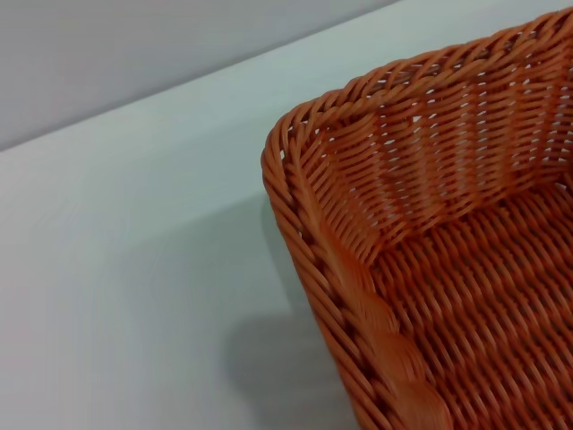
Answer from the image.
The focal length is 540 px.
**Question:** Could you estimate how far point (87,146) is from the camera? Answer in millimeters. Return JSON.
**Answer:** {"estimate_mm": 412}

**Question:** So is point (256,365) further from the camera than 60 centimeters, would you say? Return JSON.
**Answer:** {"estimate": false}

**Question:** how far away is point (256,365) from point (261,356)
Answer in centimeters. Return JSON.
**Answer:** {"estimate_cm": 0.6}

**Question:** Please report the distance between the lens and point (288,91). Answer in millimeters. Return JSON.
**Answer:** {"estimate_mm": 405}

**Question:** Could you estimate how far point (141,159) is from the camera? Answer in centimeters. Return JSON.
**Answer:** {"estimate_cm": 39.7}

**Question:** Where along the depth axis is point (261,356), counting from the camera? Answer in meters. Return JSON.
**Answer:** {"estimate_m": 0.320}

